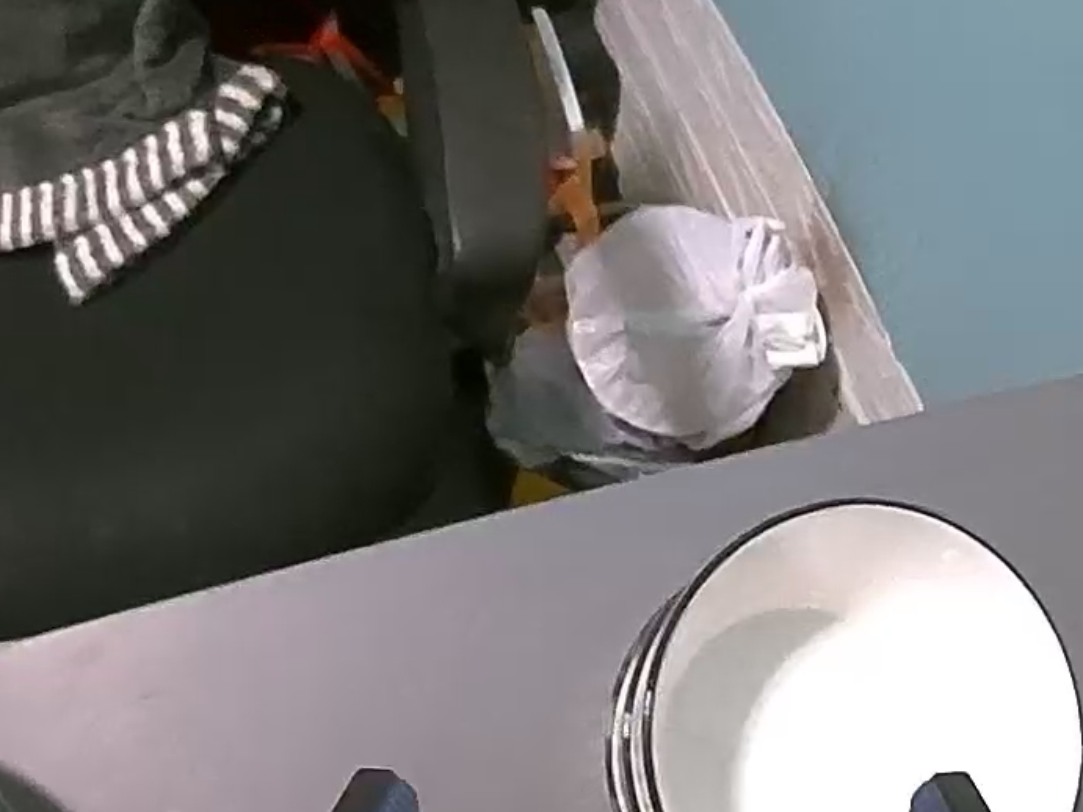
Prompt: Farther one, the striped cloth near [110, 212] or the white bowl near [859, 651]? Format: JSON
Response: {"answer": "striped cloth"}

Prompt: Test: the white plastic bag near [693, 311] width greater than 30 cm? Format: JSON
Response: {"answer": false}

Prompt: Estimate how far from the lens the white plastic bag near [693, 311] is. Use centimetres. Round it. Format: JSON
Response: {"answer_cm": 69}

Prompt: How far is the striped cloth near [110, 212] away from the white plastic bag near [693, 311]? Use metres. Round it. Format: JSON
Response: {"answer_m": 0.41}

